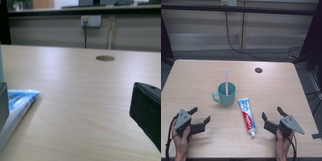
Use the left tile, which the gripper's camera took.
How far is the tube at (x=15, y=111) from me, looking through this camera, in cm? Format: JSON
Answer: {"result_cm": 18.2}
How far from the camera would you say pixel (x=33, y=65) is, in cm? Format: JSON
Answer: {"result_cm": 38.4}
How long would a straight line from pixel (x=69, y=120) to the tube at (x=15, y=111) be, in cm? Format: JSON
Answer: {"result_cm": 7.0}
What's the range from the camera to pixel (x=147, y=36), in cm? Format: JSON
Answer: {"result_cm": 139.4}
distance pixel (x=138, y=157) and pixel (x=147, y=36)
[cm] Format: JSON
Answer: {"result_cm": 139.6}
